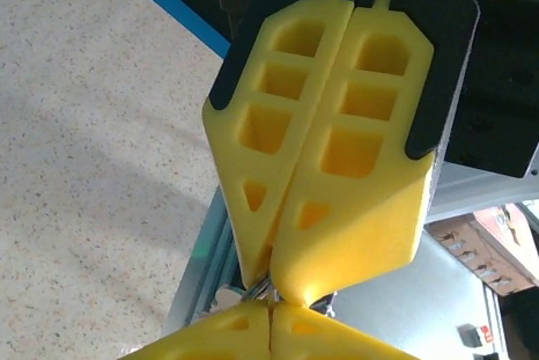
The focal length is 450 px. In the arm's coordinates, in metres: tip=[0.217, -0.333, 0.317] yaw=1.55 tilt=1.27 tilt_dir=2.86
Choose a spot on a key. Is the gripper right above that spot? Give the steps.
Key: at (261, 285)
Going straight down, the gripper lands: below the image
Offset right in the image ≈ -0.009 m
Offset up in the image ≈ 0.004 m
Image right, in the arm's axes = (cos(yaw), sin(yaw)) = (cos(1.55), sin(1.55)) = (0.021, 1.000)
Image up, in the arm's axes = (-sin(yaw), cos(yaw)) = (-1.000, 0.021)
Move = offset right * image right + offset up * image up = -0.009 * (0.021, 1.000) + 0.004 * (-1.000, 0.021) = (-0.004, -0.009) m
Goal = tip + move = (0.217, -0.333) + (-0.004, -0.009) = (0.213, -0.342) m
Length of the move = sqrt((-0.004)^2 + (-0.009)^2) = 0.010 m
Lined up (within 0.02 m)? 0.010 < 0.02, so yes
